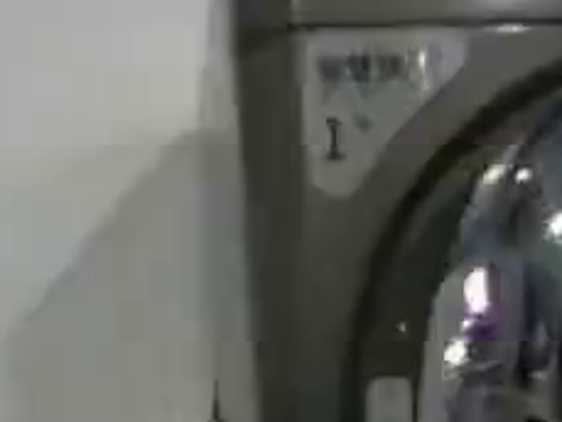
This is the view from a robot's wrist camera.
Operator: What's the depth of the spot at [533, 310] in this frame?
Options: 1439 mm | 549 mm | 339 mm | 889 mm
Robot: 549 mm
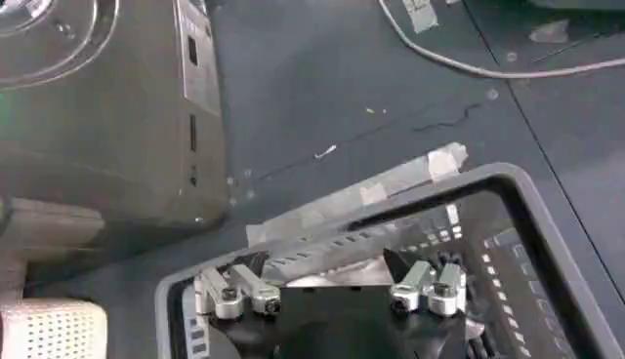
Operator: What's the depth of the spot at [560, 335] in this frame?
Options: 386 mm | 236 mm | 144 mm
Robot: 236 mm
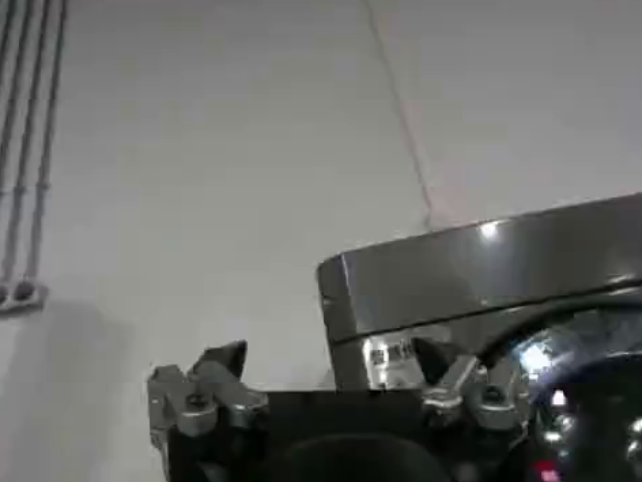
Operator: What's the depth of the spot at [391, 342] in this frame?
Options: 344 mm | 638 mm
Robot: 638 mm
